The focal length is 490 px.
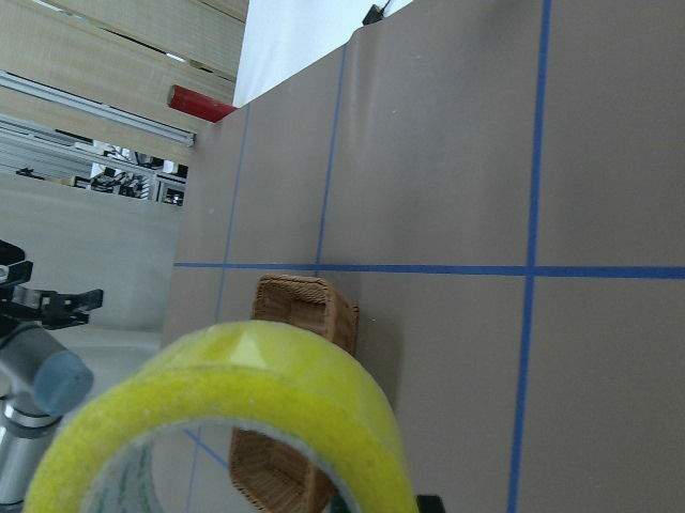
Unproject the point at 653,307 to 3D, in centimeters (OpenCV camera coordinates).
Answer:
(26.2, 4.4, 41.6)

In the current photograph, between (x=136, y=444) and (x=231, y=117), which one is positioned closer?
(x=136, y=444)

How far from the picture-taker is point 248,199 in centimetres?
119.5

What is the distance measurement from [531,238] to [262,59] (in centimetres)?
116.2

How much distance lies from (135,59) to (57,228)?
0.657m

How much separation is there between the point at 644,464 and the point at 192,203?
1347 mm

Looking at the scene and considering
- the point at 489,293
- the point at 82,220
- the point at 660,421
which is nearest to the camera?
the point at 660,421

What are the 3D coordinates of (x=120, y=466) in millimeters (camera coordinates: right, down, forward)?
(-47, 45, 105)

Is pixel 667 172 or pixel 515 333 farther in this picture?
pixel 515 333

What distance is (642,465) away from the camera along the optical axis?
0.402 meters

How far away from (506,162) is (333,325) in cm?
32.7

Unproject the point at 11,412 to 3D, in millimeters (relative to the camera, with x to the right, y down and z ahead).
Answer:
(-427, 203, 633)

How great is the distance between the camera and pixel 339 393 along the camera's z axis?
11.1cm

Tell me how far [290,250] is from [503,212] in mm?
503

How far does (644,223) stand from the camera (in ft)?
1.426

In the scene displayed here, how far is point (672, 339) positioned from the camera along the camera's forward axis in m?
0.399

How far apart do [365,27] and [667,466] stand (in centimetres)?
77.1

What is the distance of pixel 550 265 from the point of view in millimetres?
508

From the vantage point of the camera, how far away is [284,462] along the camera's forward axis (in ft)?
2.622

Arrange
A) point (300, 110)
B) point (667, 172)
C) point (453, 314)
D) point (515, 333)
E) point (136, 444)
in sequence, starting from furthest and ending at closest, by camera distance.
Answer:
point (300, 110) > point (453, 314) > point (515, 333) > point (667, 172) > point (136, 444)

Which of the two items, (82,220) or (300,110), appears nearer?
(300,110)

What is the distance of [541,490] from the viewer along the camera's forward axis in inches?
18.69

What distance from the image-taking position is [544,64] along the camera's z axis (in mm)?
555
